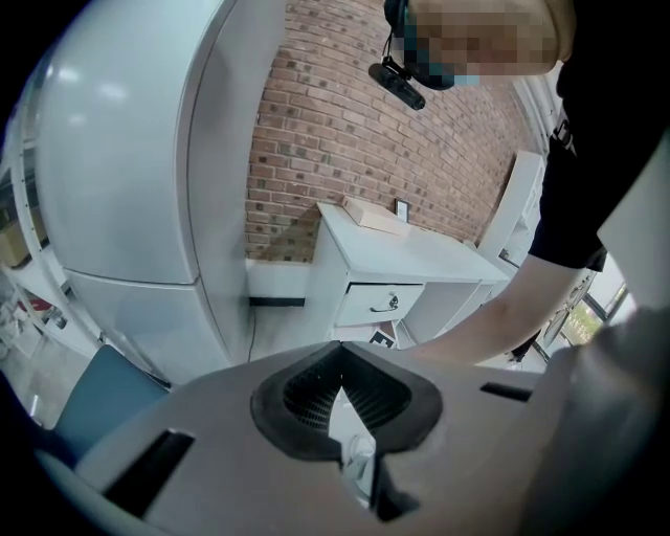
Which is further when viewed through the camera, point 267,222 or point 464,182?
point 464,182

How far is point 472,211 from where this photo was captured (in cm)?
117.1

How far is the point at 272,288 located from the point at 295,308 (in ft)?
0.74

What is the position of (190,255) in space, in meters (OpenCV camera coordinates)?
(-0.265, -0.018, 0.222)

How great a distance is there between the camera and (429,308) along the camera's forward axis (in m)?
1.05

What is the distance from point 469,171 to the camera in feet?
3.00

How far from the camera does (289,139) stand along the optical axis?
23.15 inches

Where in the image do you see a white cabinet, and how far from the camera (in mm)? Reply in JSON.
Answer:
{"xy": [403, 252], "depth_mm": 516}

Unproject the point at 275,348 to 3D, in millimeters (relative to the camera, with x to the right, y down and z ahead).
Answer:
(-355, 470, 812)

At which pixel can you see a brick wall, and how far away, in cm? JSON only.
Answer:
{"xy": [335, 137], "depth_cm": 63.3}

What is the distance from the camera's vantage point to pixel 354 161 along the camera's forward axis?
2.376 ft

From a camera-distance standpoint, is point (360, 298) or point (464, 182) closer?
point (360, 298)

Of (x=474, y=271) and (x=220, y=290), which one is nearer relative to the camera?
(x=220, y=290)

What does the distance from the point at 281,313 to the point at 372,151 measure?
112.5cm

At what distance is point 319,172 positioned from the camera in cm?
71.4

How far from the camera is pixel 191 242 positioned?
0.730ft

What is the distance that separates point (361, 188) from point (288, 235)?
1.584ft

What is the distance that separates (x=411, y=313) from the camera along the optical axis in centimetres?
118.0

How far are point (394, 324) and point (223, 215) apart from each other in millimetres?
740
